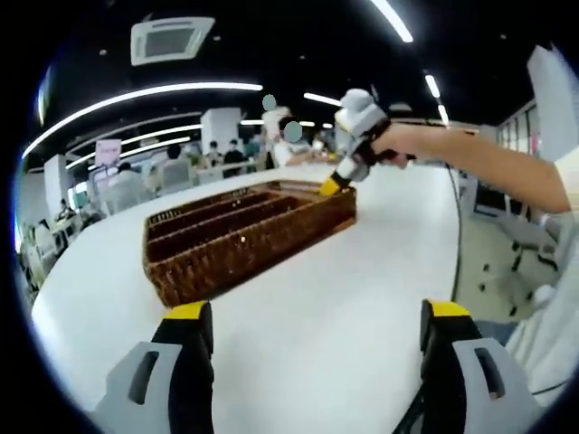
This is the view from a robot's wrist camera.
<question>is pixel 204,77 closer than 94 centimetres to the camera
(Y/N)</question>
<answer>N.</answer>
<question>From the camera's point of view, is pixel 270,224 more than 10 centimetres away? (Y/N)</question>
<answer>Y.</answer>
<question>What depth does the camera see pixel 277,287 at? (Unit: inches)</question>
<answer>About 7.1 inches.</answer>
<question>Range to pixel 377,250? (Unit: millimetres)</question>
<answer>About 230 millimetres.</answer>
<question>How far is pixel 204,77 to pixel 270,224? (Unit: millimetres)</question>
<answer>About 3735 millimetres.</answer>
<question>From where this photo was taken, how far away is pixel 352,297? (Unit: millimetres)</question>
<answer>About 161 millimetres.</answer>
